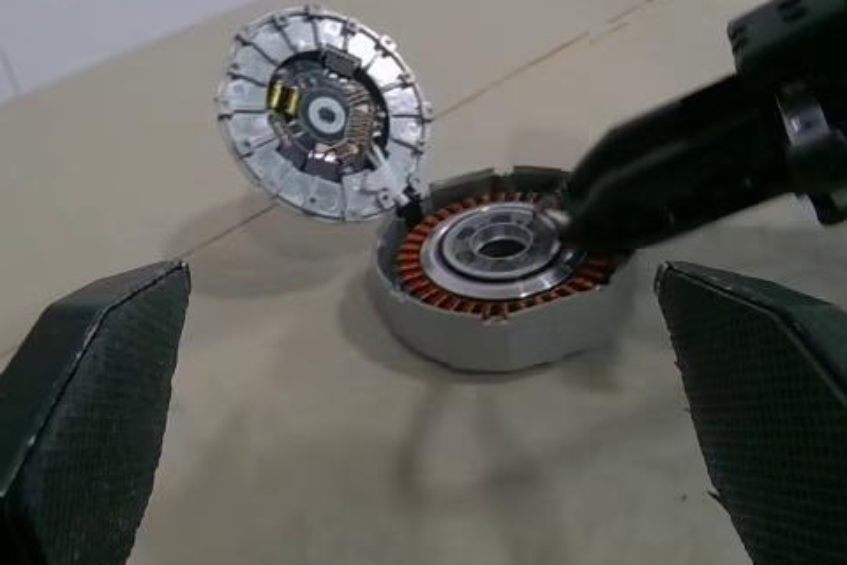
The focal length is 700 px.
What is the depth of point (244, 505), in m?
0.209
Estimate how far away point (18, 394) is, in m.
0.064
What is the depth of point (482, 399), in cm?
22.4
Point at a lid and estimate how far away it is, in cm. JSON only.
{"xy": [322, 106], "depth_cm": 25.2}
